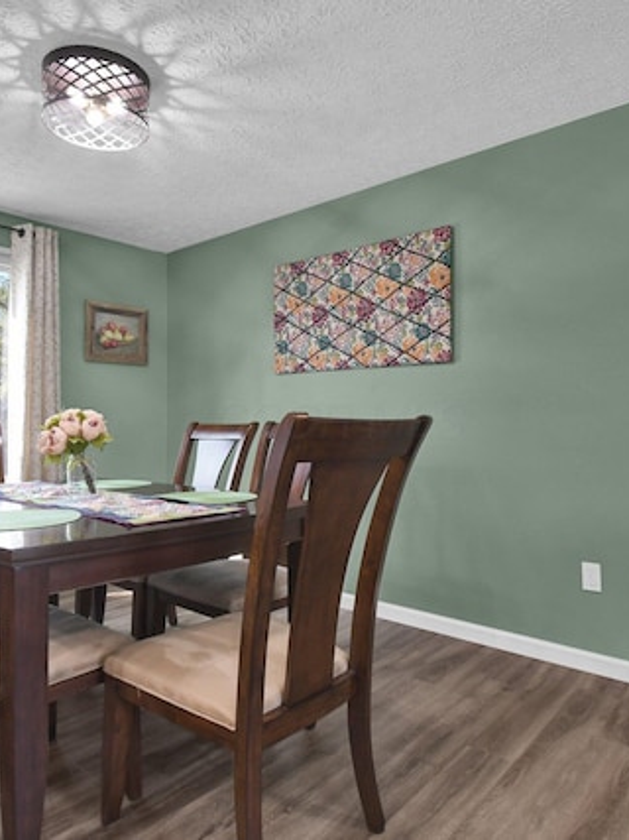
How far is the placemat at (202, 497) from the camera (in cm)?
198.0
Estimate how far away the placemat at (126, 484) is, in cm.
236.1
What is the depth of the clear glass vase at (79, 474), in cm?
202.0
